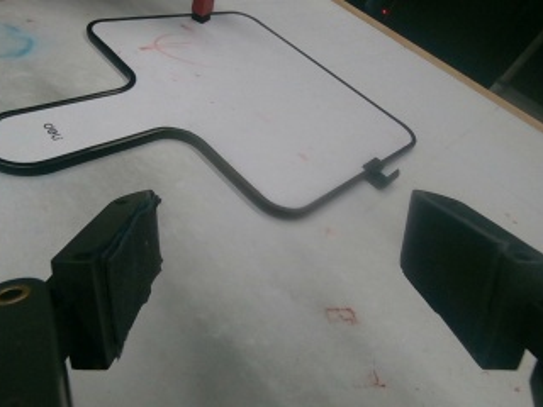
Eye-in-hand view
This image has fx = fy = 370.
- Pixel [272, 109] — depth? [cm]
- 24.1 cm.
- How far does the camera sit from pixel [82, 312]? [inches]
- 2.6 in.
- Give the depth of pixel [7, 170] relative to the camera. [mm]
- 149 mm.
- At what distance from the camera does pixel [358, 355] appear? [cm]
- 14.6 cm.
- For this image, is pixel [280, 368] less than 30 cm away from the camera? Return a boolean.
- True
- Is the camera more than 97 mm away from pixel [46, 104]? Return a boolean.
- True
